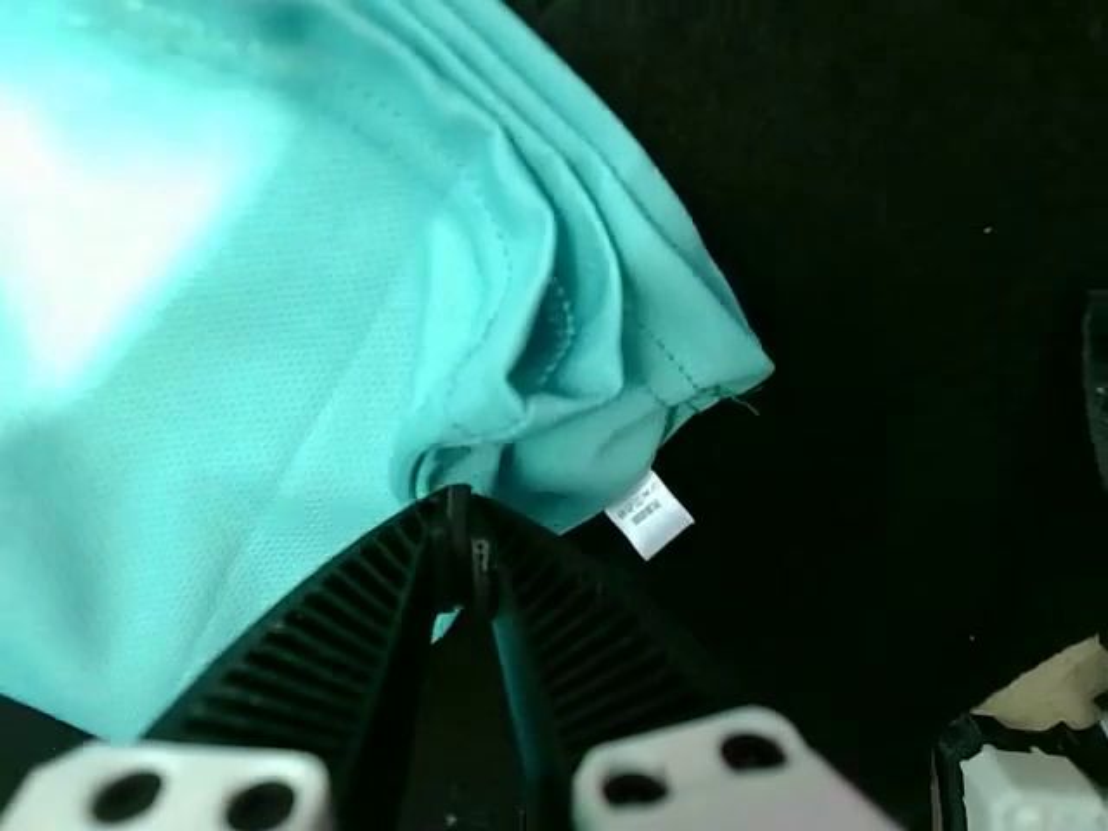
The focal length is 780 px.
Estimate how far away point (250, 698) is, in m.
0.086
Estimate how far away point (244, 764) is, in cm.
7.3
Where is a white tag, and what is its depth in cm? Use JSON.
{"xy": [650, 513], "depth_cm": 18.0}
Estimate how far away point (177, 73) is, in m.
0.144
